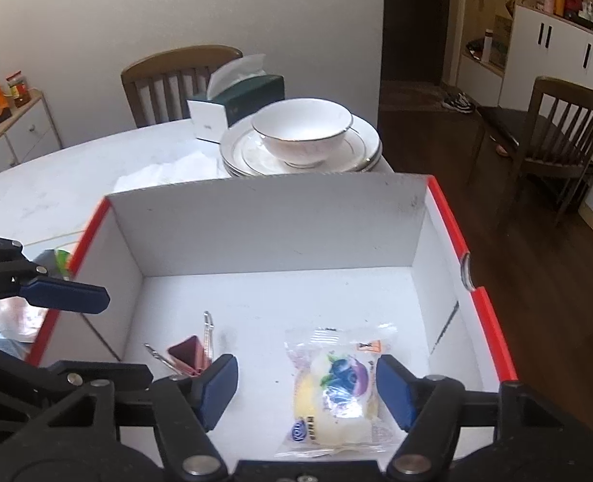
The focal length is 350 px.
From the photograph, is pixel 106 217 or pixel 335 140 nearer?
pixel 106 217

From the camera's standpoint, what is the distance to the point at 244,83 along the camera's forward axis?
53.2cm

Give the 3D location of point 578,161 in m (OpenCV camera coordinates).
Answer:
(1.204, -0.383, 1.164)

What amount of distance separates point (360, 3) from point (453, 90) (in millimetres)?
1944

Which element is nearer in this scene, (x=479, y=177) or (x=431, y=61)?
(x=479, y=177)

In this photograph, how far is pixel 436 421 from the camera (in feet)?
0.223

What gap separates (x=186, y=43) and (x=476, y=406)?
1.294 m

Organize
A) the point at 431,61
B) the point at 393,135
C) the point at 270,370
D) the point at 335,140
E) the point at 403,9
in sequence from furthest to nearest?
1. the point at 431,61
2. the point at 403,9
3. the point at 393,135
4. the point at 335,140
5. the point at 270,370

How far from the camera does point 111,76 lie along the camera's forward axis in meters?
1.075

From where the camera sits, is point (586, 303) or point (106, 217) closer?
point (106, 217)

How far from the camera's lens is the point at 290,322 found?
0.300m

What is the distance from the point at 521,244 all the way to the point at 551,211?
0.404m

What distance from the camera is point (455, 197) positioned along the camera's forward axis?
1632mm

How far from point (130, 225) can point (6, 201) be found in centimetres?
46.2

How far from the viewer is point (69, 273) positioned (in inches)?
8.60

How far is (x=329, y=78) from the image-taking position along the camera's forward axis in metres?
1.228

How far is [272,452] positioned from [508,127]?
1532 millimetres

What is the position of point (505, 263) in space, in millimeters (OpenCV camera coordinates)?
(865, 74, 1302)

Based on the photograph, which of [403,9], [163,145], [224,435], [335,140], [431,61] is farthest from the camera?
[431,61]

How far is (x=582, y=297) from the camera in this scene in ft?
3.726

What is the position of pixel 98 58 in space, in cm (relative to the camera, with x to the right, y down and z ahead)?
(-70.2, -66.8, 101.6)

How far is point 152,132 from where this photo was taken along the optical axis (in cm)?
61.4

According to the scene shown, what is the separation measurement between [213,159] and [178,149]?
8.4cm
